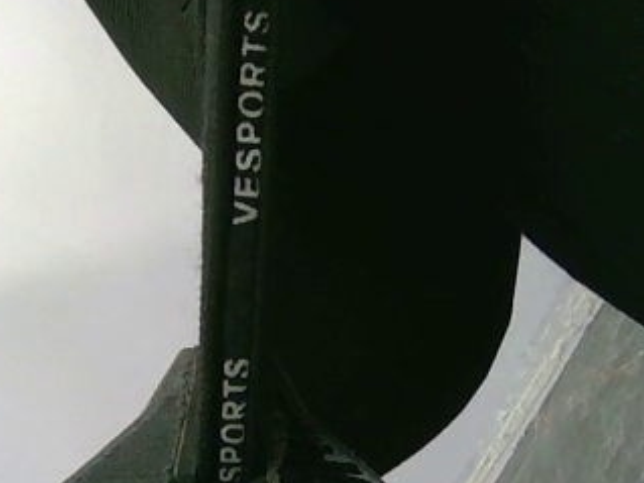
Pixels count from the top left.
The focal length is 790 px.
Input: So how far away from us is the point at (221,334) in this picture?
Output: 9.1 cm.
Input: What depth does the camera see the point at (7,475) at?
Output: 73.0 cm.
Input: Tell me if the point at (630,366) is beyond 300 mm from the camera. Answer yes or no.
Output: Yes.
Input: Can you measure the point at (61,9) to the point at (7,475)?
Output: 44.8 cm.
